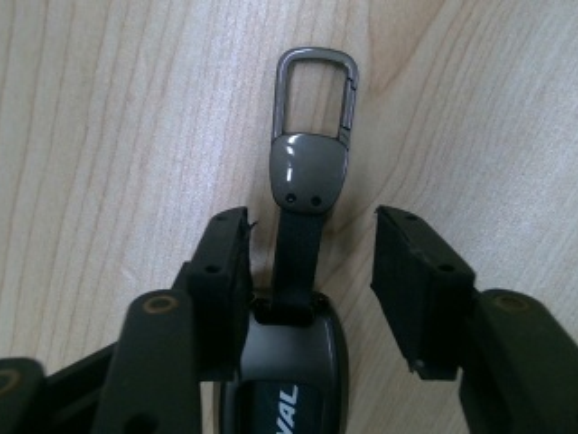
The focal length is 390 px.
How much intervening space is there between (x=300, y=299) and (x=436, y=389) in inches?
2.51

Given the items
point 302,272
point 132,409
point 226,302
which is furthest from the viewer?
point 302,272

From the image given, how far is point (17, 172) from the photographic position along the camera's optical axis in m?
0.116

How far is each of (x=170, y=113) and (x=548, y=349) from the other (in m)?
0.101

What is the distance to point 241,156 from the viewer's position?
0.369ft

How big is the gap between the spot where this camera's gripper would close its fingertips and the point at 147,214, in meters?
0.049

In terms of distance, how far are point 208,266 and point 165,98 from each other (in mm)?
59

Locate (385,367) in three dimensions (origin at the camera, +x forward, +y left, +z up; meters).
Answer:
(0.130, -0.032, -0.050)

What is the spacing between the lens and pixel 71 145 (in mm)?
113

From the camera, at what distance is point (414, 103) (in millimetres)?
107

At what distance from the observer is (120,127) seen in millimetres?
111

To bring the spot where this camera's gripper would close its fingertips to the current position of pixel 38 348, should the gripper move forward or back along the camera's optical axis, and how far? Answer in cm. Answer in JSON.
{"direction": "forward", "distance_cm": 1.9}

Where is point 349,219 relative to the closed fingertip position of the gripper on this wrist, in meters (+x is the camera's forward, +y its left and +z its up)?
(0.003, -0.013, 0.007)

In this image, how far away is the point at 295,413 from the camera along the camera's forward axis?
118 millimetres

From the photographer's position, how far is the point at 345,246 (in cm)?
11.9

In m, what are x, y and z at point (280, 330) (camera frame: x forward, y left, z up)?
(0.102, 0.002, -0.029)

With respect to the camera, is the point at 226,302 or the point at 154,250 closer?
the point at 226,302

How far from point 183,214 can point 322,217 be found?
0.140ft

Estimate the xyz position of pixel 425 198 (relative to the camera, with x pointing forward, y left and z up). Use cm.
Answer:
(11.4, -3.9, 0.5)

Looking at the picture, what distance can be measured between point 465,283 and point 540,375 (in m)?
0.019

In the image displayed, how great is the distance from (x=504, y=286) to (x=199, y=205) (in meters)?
0.095

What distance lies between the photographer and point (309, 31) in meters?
0.103

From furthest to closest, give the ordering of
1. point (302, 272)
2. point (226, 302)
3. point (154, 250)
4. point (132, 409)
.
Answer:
point (154, 250) → point (302, 272) → point (226, 302) → point (132, 409)

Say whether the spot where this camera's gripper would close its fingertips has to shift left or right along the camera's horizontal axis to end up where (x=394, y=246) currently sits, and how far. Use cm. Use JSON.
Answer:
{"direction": "right", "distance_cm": 1.8}

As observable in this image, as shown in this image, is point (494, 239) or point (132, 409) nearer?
point (132, 409)

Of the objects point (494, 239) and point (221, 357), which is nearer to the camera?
point (221, 357)

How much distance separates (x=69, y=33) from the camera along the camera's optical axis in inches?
4.11
